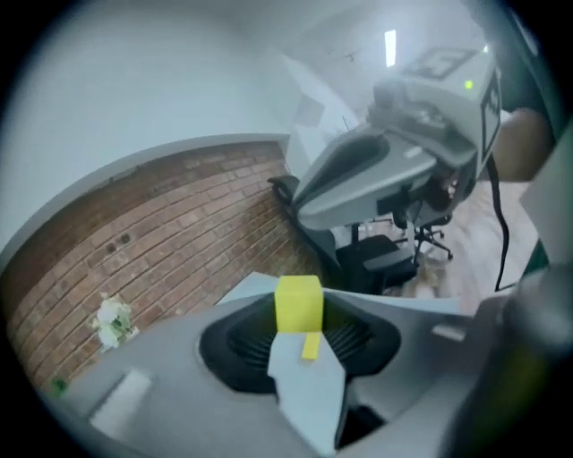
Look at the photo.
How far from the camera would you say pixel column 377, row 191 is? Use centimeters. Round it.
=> 7
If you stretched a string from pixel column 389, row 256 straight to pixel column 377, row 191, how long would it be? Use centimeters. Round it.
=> 65
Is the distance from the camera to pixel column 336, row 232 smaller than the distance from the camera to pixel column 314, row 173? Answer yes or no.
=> no
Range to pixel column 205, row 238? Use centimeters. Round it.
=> 55
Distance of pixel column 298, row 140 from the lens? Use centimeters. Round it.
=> 88
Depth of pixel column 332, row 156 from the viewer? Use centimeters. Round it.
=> 11
